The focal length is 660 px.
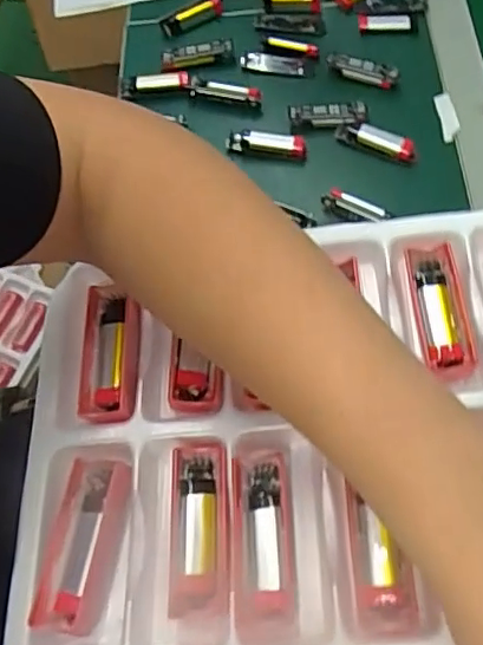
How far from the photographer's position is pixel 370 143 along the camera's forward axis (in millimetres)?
545

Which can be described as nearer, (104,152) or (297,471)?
(104,152)

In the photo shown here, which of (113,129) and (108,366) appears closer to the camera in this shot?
(113,129)

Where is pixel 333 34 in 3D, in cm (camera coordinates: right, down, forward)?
(8.9, -27.8, 60.9)

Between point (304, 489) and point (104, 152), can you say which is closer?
point (104, 152)

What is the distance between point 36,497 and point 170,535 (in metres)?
0.07

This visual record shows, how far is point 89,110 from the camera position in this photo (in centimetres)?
31.2

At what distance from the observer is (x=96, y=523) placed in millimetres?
356

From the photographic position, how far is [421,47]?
0.57 meters

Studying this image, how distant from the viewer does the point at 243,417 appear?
0.37m

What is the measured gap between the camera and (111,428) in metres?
0.38

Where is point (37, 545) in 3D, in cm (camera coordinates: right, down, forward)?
(-10.1, 10.9, 35.8)

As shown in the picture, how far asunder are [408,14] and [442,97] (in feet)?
0.35

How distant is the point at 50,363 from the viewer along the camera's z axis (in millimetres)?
402

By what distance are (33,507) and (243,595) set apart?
0.12 meters

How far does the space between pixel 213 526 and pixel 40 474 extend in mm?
94

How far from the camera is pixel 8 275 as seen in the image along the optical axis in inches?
45.58

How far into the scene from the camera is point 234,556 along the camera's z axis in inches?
13.85

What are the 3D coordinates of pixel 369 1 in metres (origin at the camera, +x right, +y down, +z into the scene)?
(0.125, -0.316, 0.615)

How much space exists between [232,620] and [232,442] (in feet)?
0.27

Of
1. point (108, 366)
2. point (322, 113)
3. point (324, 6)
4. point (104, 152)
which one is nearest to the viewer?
point (104, 152)

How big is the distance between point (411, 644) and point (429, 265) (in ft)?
0.66

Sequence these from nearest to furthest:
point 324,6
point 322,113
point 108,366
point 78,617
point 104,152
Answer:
1. point 104,152
2. point 78,617
3. point 108,366
4. point 322,113
5. point 324,6
